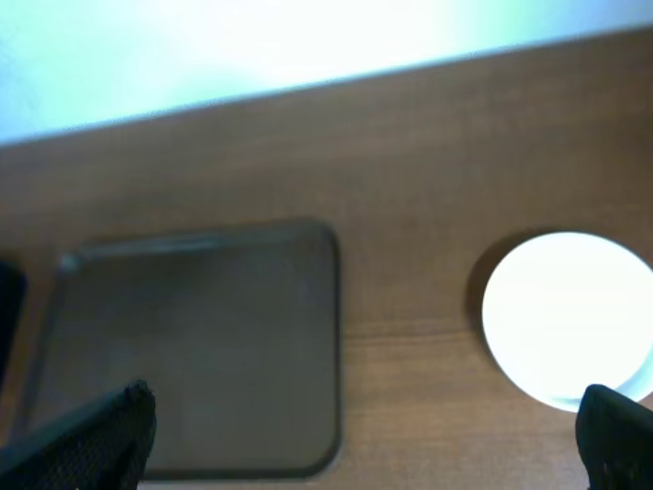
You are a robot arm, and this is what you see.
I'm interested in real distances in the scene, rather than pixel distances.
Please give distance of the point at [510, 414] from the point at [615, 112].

about 419 millimetres

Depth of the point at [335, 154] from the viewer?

about 634 millimetres

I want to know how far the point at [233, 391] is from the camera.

about 521 millimetres

